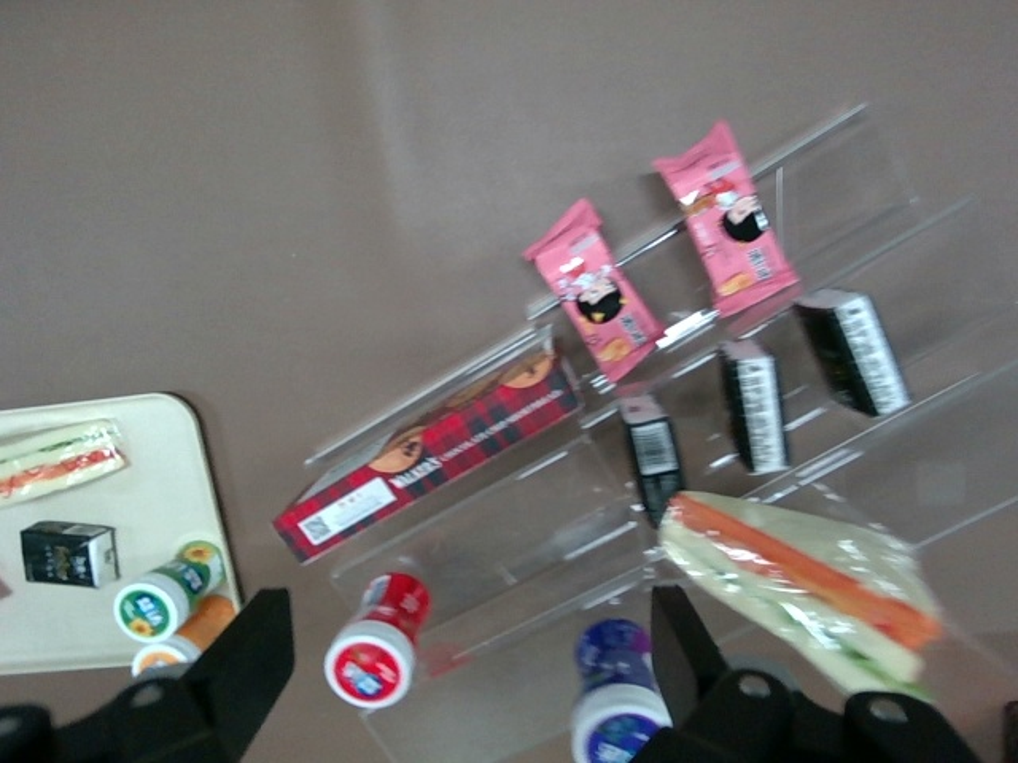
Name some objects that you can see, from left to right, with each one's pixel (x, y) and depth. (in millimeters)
small black box: [70, 553]; 555 mm
green bottle white cap: [151, 608]; 495 mm
white tray: [164, 498]; 567 mm
red bottle white cap: [369, 663]; 389 mm
red plaid cookie box: [508, 407]; 409 mm
clear acrylic display rack: [549, 539]; 541 mm
pink snack packet: [573, 258]; 430 mm
purple bottle white cap: [611, 722]; 314 mm
small black box: [651, 442]; 374 mm
pink snack packet: [745, 263]; 423 mm
small black box: [751, 387]; 364 mm
small black box: [845, 333]; 352 mm
wrapped sandwich: [851, 600]; 293 mm

